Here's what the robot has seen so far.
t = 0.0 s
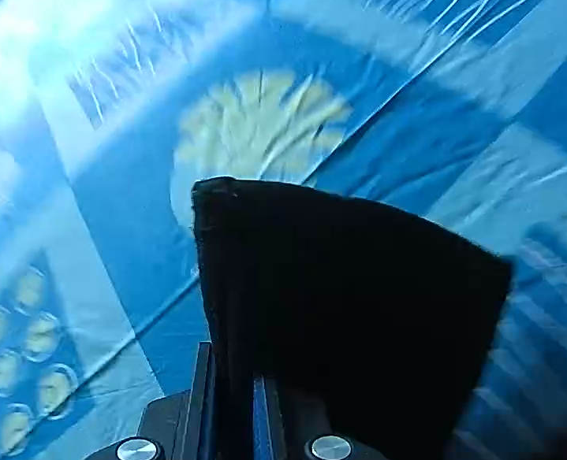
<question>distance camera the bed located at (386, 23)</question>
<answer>roughly 30.1cm</answer>
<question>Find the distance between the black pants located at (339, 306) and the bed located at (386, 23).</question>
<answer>roughly 25.1cm</answer>
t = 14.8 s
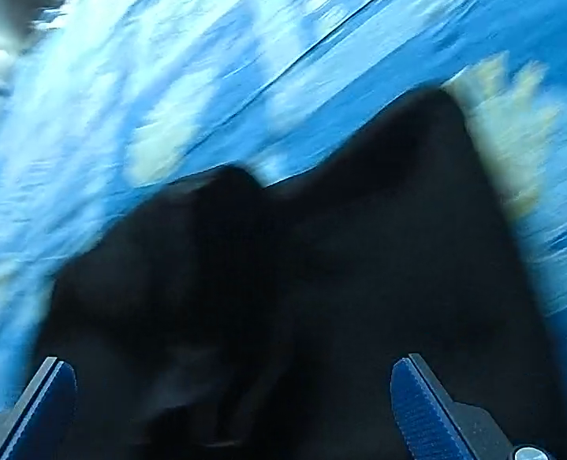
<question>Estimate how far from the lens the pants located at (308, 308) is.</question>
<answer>roughly 20.7cm</answer>
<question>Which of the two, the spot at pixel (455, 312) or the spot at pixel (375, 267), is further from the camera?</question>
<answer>the spot at pixel (375, 267)</answer>
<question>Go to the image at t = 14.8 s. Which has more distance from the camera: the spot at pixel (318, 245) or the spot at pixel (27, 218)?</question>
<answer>the spot at pixel (27, 218)</answer>
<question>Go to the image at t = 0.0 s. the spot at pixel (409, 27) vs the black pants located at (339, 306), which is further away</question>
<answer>the spot at pixel (409, 27)</answer>
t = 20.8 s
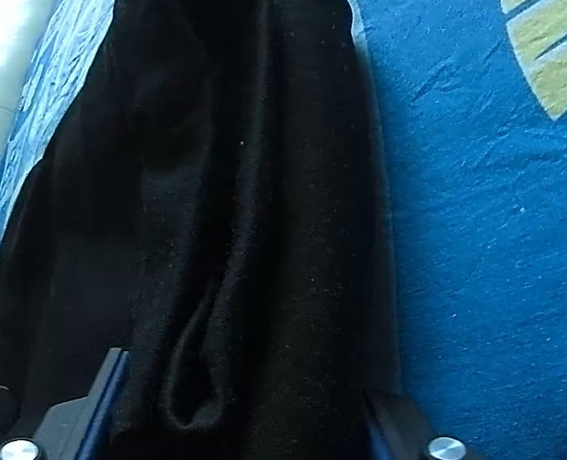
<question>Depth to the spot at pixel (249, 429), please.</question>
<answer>roughly 9.5cm</answer>
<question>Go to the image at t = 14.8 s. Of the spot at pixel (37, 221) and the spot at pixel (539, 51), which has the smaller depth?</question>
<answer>the spot at pixel (539, 51)</answer>
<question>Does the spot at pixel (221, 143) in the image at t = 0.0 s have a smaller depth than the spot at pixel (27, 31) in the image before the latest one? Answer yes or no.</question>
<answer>yes</answer>
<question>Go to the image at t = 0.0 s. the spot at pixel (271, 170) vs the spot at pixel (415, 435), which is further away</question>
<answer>the spot at pixel (271, 170)</answer>
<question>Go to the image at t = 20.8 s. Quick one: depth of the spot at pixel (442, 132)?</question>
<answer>roughly 11.8cm</answer>
